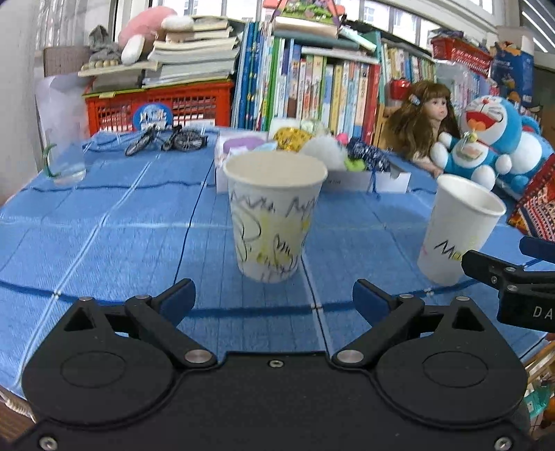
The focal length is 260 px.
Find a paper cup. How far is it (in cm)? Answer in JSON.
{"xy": [274, 188], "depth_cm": 15.5}
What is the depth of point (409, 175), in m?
0.37
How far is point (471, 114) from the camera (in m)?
0.42
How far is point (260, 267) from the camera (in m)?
0.20
